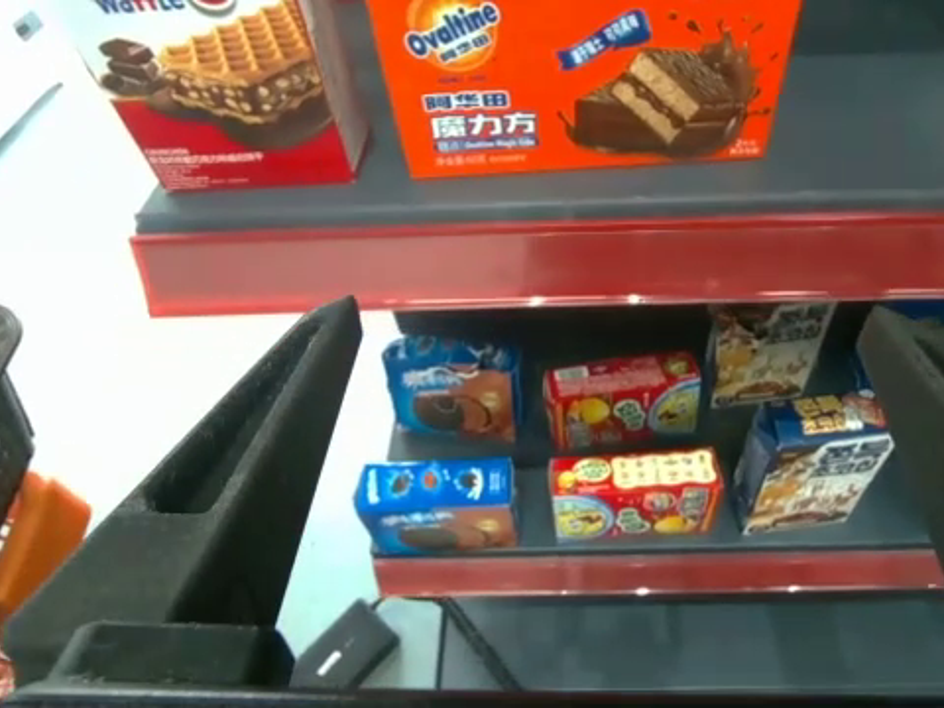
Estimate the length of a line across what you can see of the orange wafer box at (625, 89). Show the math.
True size ≈ 17.2 cm
Opposite edges: (390, 89), (779, 89)
Size in pixels = 779 - 390 = 389 px
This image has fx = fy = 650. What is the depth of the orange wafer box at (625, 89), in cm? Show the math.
Depth = focal length × true size / size in pixels = 650 × 17.2 / 389 = 28.7 cm
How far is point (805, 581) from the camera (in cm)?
65.5
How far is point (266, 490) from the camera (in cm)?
8.9
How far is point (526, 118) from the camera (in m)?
0.29
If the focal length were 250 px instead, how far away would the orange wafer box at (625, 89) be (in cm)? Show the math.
Depth = focal length × true size / size in pixels = 250 × 17.2 / 389 = 11.1 cm
